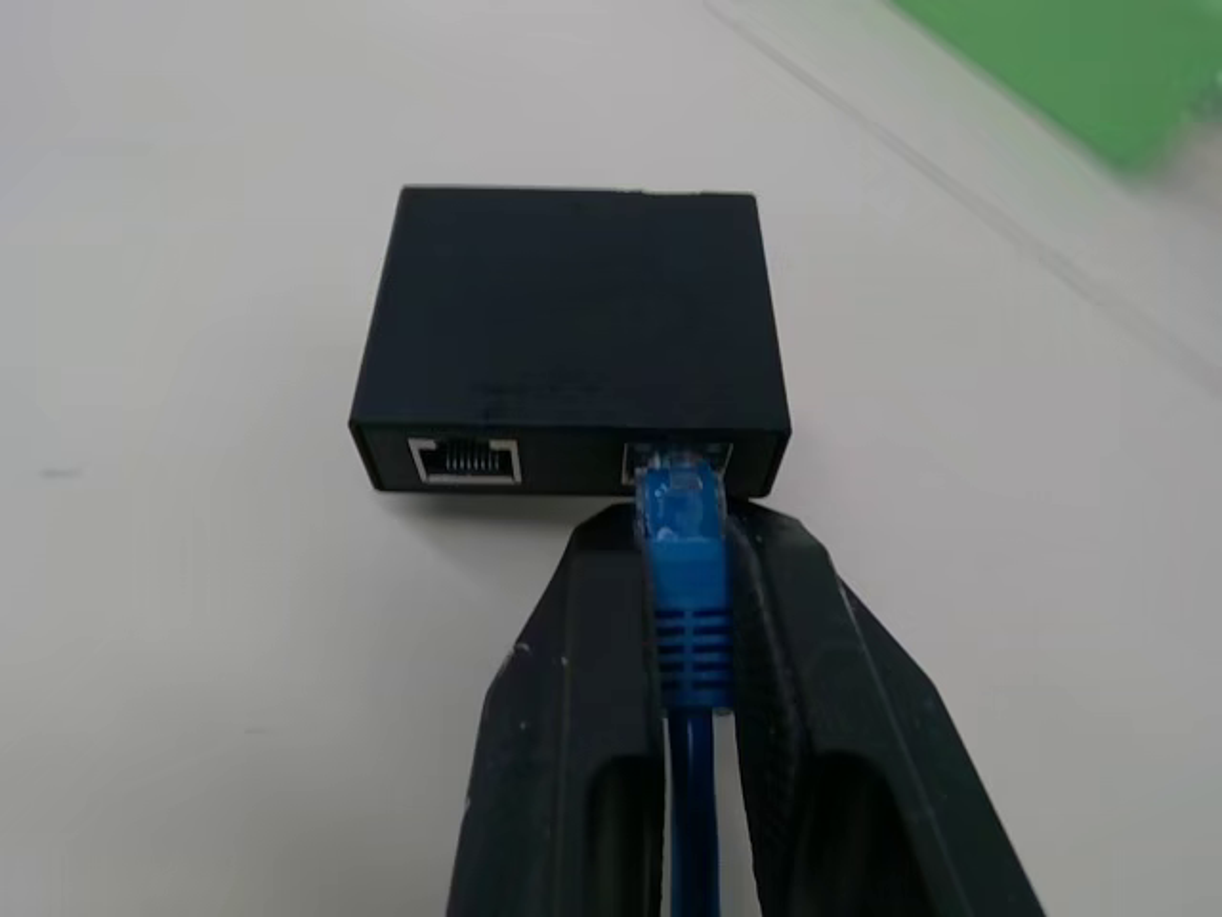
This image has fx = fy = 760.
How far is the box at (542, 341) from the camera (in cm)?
9.6
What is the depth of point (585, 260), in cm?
10.0
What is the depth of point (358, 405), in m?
0.090
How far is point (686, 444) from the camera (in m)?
0.089
